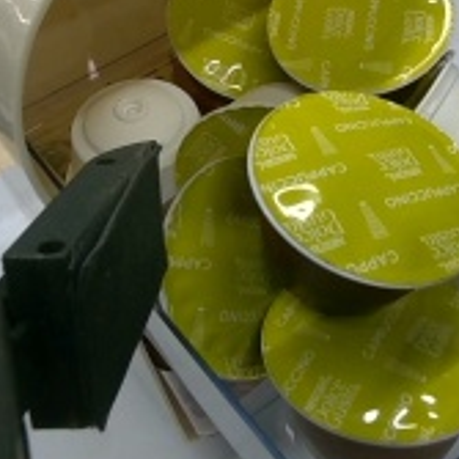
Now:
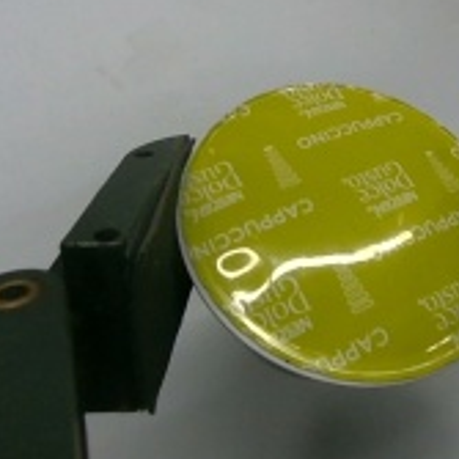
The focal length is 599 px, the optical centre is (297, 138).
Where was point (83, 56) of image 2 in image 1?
out of view
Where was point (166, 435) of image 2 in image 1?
out of view
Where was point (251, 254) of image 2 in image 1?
moved
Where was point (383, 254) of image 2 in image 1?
moved
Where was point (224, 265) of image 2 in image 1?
moved
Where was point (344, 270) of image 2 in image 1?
moved
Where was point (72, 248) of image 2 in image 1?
on the gripper
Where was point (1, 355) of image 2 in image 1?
on the gripper
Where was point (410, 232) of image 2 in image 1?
moved
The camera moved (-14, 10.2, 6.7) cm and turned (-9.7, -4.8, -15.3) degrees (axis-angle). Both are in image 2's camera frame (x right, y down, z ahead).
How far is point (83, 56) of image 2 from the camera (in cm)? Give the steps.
In image 1: out of view, so can't triangulate
Depth ≈ 18.4 cm
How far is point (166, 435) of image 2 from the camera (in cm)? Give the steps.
In image 1: out of view, so can't triangulate
Depth ≈ 12.1 cm
